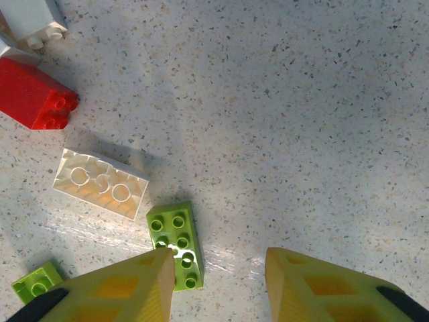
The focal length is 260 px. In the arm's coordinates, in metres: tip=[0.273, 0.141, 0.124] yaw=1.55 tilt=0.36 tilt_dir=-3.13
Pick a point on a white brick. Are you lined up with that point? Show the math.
White brick: pixel (30, 19)
Spot straight below the gripper: (220, 193)
Error right in the picture ≈ -0.129 m
Error up in the picture ≈ 0.125 m
Picture right, in the arm's axes = (cos(yaw), sin(yaw)) = (cos(1.55), sin(1.55)) = (0.021, 1.000)
Picture up, in the arm's axes = (-sin(yaw), cos(yaw)) = (-1.000, 0.021)
Move = error right × picture right + error up × picture up = -0.129 × (0.021, 1.000) + 0.125 × (-1.000, 0.021) = (-0.128, -0.126) m
Goal = tip + move = (0.273, 0.141) + (-0.128, -0.126) = (0.145, 0.015) m
Length of the move = √((-0.128)² + (-0.126)²) = 0.180 m
Lined up (within 0.02 m)? 0.180 ≥ 0.02, so no
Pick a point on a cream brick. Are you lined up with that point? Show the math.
Cream brick: pixel (100, 183)
Spot straight below the gripper: (220, 193)
Error right in the picture ≈ -0.085 m
Error up in the picture ≈ 0.012 m
Picture right, in the arm's axes = (cos(yaw), sin(yaw)) = (cos(1.55), sin(1.55)) = (0.021, 1.000)
Picture up, in the arm's axes = (-sin(yaw), cos(yaw)) = (-1.000, 0.021)
Move = error right × picture right + error up × picture up = -0.085 × (0.021, 1.000) + 0.012 × (-1.000, 0.021) = (-0.014, -0.085) m
Goal = tip + move = (0.273, 0.141) + (-0.014, -0.085) = (0.259, 0.056) m
Length of the move = √((-0.014)² + (-0.085)²) = 0.086 m
Lined up (within 0.02 m)? 0.086 ≥ 0.02, so no
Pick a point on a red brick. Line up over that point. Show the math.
Red brick: pixel (33, 94)
Spot straight below the gripper: (220, 193)
Error right in the picture ≈ -0.121 m
Error up in the picture ≈ 0.073 m
Picture right, in the arm's axes = (cos(yaw), sin(yaw)) = (cos(1.55), sin(1.55)) = (0.021, 1.000)
Picture up, in the arm's axes = (-sin(yaw), cos(yaw)) = (-1.000, 0.021)
Move = error right × picture right + error up × picture up = -0.121 × (0.021, 1.000) + 0.073 × (-1.000, 0.021) = (-0.076, -0.119) m
Goal = tip + move = (0.273, 0.141) + (-0.076, -0.119) = (0.197, 0.022) m
Length of the move = √((-0.076)² + (-0.119)²) = 0.141 m
Lined up before the move (within 0.02 m)? 0.141 ≥ 0.02, so no
